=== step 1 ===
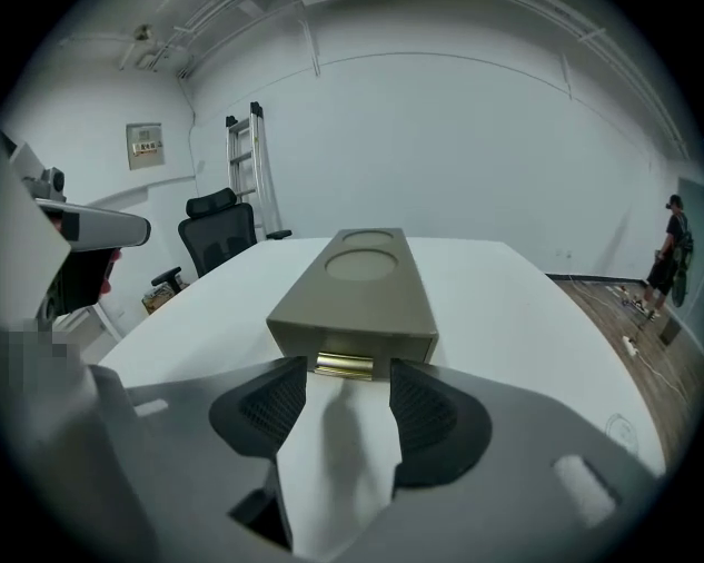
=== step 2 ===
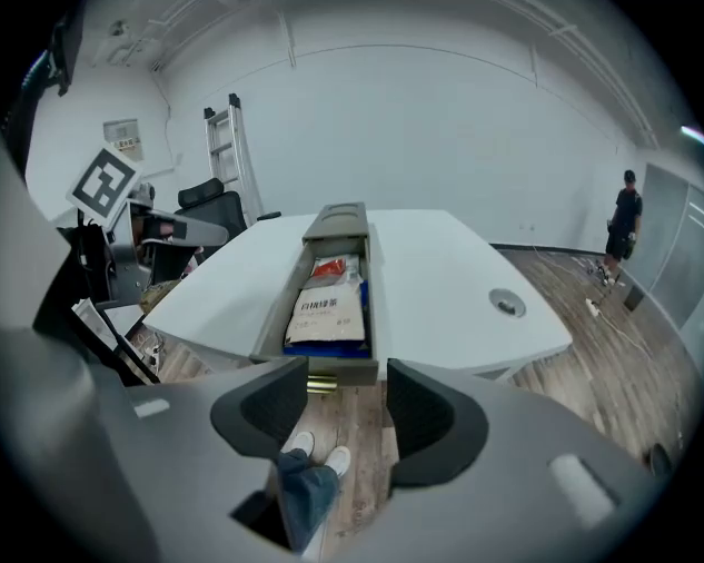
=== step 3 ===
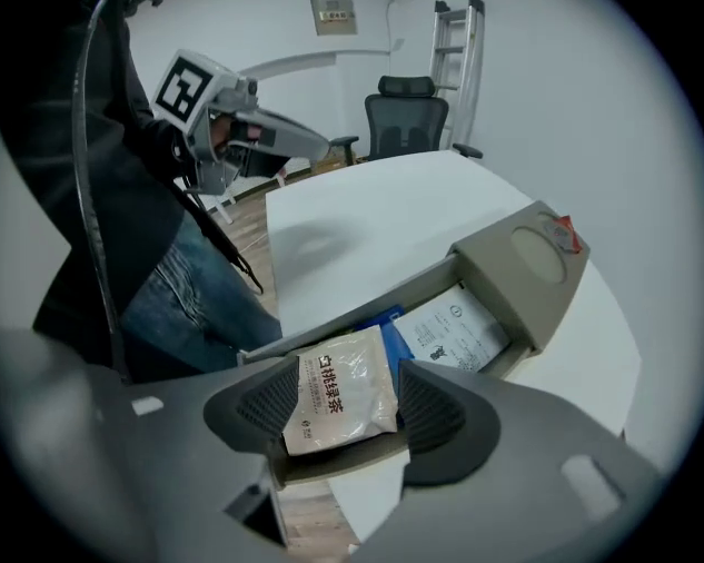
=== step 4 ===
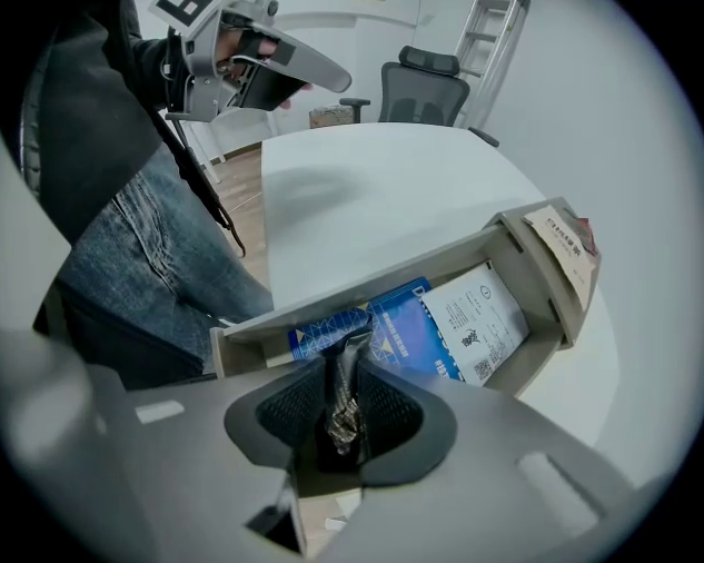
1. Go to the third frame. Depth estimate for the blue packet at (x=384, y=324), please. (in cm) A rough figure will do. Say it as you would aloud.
Sixteen centimetres.
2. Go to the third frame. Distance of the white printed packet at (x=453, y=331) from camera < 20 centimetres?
Yes.
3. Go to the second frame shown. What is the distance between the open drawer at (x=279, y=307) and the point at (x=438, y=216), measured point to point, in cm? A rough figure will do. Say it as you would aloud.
Fifty-nine centimetres.
